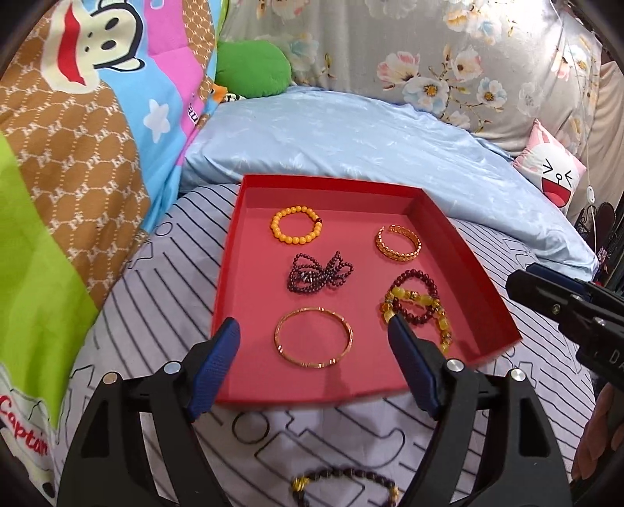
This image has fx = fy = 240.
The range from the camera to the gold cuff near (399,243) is 27.6 cm.
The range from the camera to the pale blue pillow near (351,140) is 43.1 cm.
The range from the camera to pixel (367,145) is 42.5 cm.
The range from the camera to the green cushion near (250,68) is 62.8 cm.
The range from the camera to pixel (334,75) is 80.4 cm.
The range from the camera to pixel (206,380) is 7.2 cm.
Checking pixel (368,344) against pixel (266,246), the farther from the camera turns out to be pixel (266,246).
